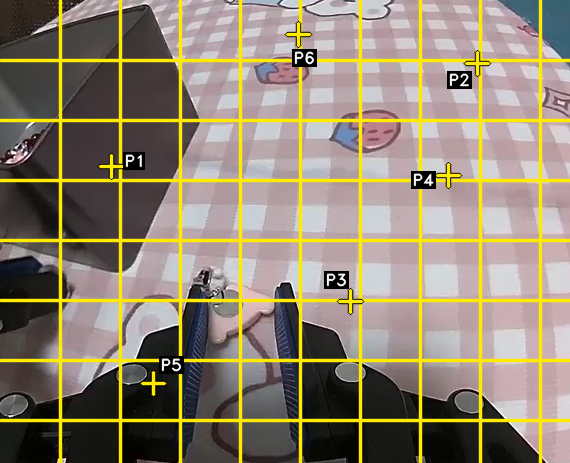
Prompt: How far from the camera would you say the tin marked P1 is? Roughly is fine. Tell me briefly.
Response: Roughly 131 millimetres.

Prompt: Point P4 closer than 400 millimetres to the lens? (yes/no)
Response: yes

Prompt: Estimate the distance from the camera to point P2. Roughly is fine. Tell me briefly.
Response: Somewhere near 184 millimetres.

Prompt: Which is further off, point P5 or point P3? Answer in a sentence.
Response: Point P3 is deeper.

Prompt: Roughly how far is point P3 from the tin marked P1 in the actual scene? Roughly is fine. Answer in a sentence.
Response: That's roughly 98 millimetres.

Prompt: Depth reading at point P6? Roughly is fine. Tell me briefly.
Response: Depth: 222 millimetres.

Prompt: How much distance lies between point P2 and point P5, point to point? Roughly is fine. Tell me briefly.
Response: Around 214 millimetres, point to point.

